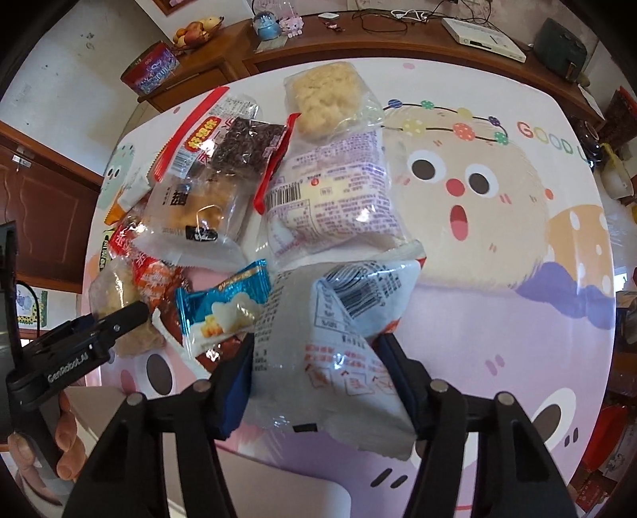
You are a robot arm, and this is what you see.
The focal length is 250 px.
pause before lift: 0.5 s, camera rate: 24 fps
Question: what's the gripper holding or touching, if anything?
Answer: looks like a white printed plastic bag between its jaws

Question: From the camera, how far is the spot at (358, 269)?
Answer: Depth: 10.1 cm.

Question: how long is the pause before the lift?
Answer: 0.5 s

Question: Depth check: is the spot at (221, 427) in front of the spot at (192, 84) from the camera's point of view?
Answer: Yes

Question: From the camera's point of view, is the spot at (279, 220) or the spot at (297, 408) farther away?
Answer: The spot at (279, 220) is the farther one.

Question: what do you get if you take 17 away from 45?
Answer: 28

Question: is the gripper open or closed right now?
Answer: open, with its jaws apart

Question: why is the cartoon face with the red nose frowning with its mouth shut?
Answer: its mouth is actually open, not shut.

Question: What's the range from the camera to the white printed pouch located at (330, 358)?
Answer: Depth: 7.9 cm.

